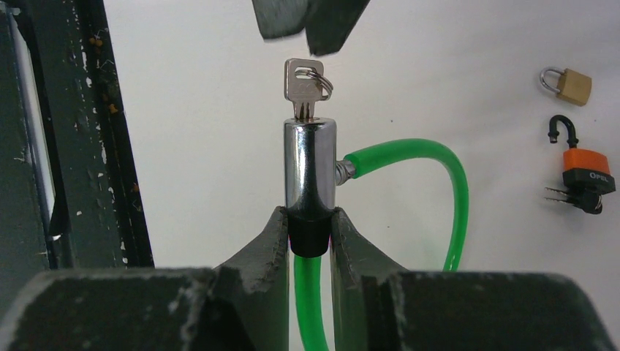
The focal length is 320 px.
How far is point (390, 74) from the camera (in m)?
0.347
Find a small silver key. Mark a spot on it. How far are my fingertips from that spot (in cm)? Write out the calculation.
Where the fingertips would meet: pixel (311, 213), depth ≈ 14.9 cm
Small silver key: pixel (302, 88), depth ≈ 12.8 cm
Ahead = object depth - fingertip depth = 12.8 - 14.9 = -2.1 cm
Right of the fingertips ≈ -0.3 cm
Down from the fingertips ≈ -5.3 cm
Straight-line distance = sqrt(ahead^2 + right^2 + down^2) = sqrt((-2.1)^2 + (-0.3)^2 + (-5.3)^2) = 5.7 cm
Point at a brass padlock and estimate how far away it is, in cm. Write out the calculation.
Pixel: (573, 89)
Edges: (540, 74), (589, 93)
Span in pixels = sqrt((589 - 540)^2 + (93 - 74)^2) = 53 px
Real span ≈ 5.7 cm
Distance = focal length * real span / span in pixels = 320 * 5.7 / 53 = 34.4 cm
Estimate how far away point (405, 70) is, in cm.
34.9
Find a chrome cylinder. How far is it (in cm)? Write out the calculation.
Pixel: (311, 133)
Edges: (310, 119), (310, 221)
Span in pixels = 221 - 119 = 102 px
Real span ≈ 4.0 cm
Distance = focal length * real span / span in pixels = 320 * 4.0 / 102 = 12.5 cm
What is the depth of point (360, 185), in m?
0.321
